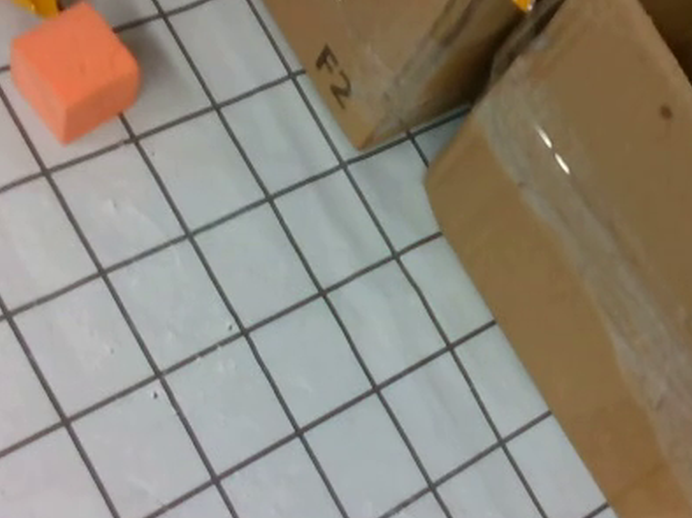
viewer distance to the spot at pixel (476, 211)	0.443 meters
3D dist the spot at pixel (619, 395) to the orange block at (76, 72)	0.244 meters
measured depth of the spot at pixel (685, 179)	0.321 meters
